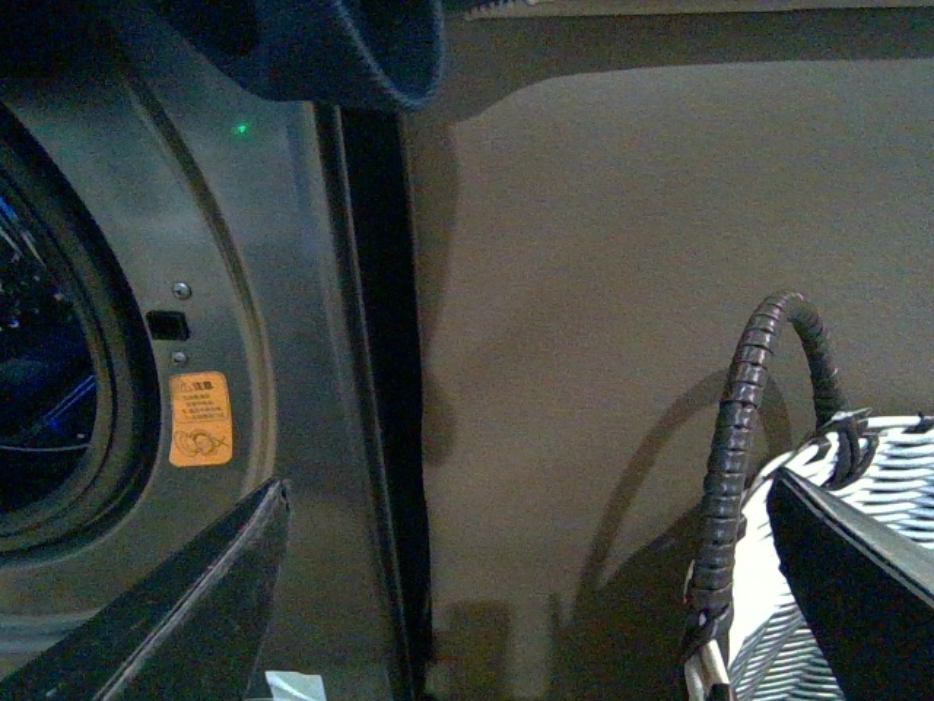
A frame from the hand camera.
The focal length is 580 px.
Question: Which one is closer to the fingertips here, the grey-white woven basket near column 860, row 586 or the wrapped black handle near column 739, row 440?
Answer: The grey-white woven basket.

